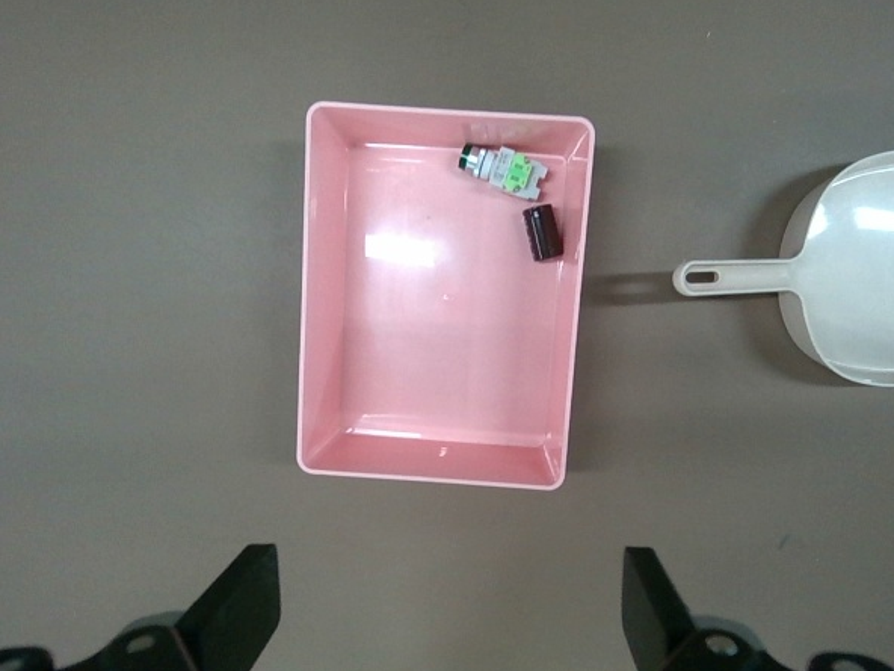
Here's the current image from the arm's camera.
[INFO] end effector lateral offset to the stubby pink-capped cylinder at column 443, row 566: not found
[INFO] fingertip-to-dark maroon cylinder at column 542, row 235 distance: 17.7 inches
